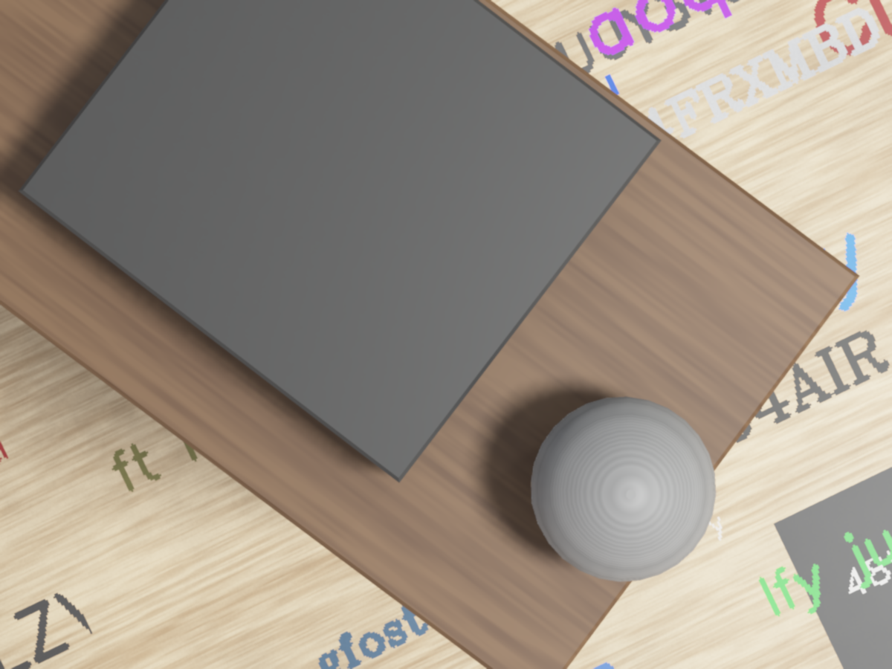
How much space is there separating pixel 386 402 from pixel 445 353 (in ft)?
0.054

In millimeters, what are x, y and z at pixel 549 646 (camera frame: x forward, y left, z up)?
(496, -23, -70)

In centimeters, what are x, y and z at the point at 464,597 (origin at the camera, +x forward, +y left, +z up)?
(49.6, -0.4, -5.9)

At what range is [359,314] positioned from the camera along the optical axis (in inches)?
18.56

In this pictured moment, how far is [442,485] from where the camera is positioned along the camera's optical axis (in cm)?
49.7

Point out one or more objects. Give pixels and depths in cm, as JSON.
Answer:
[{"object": "box", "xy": [344, 193], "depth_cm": 47.2}]

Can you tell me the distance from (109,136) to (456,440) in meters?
0.103

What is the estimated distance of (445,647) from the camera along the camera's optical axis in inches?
32.04

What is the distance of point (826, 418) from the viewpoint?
815mm

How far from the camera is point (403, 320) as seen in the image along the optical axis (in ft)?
1.547

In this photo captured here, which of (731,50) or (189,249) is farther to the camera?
(731,50)

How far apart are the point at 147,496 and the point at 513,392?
0.344 m

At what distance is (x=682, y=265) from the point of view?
0.497 m

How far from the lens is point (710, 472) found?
1.541ft

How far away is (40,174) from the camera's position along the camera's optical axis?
47.1 cm

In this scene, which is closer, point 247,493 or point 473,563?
point 473,563

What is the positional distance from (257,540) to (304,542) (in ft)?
0.057
